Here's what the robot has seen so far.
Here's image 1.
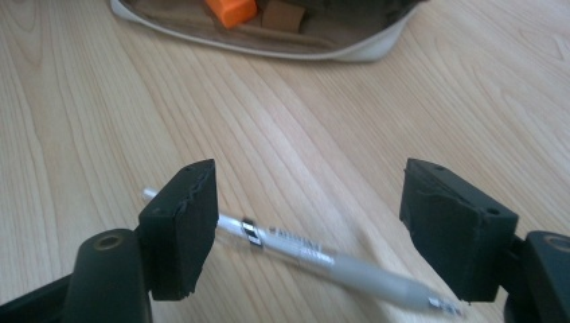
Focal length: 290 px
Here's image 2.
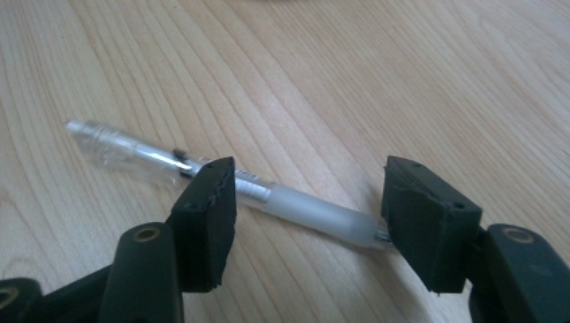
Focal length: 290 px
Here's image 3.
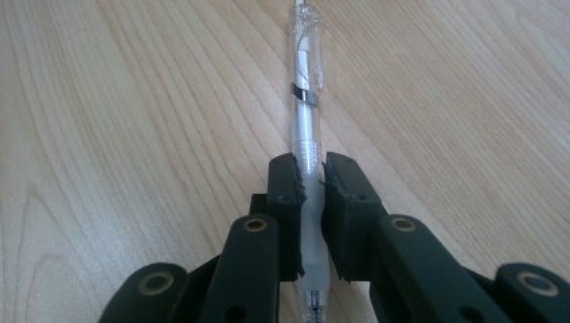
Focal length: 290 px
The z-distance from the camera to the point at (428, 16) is 0.15 m.
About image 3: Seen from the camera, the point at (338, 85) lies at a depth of 0.13 m.
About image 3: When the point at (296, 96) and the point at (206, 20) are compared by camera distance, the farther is the point at (206, 20).
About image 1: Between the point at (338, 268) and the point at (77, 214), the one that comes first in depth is the point at (338, 268).
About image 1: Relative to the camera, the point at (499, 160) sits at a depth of 0.15 m.
